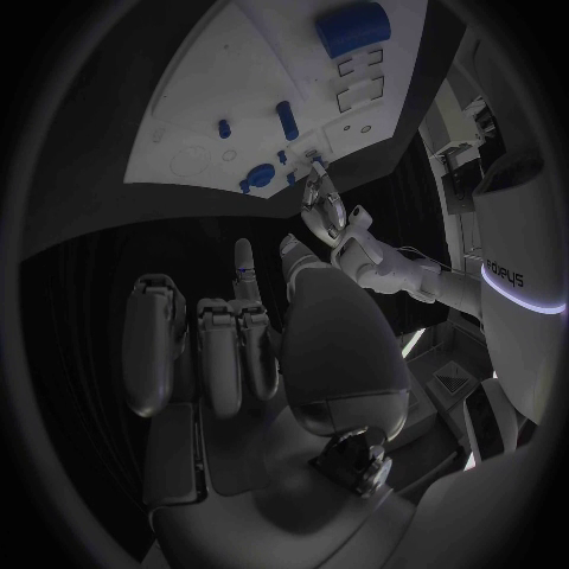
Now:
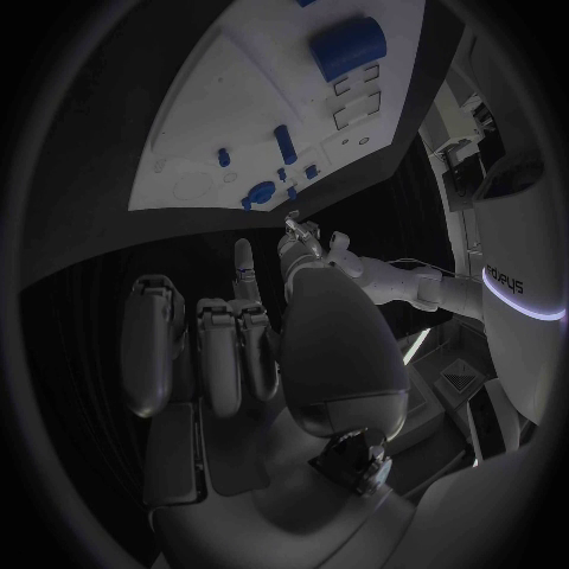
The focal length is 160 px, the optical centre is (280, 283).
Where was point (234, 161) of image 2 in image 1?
[234, 136]
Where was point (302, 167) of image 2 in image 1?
[303, 152]
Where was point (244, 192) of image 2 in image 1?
[243, 174]
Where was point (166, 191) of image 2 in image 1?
[163, 164]
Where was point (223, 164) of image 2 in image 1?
[223, 136]
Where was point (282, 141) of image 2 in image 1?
[285, 117]
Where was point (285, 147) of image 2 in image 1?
[287, 123]
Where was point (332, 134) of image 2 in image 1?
[334, 118]
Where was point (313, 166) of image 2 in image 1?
[314, 152]
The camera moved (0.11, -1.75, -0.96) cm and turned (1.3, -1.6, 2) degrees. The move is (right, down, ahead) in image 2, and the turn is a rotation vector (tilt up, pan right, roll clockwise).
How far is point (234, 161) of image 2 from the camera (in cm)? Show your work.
Match in image 1: (234, 136)
Lens distortion: too large to triangulate
Estimated depth ≈ 18.4 cm
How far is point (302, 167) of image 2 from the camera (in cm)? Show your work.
Match in image 1: (303, 152)
Lens distortion: too large to triangulate
Estimated depth ≈ 28.3 cm
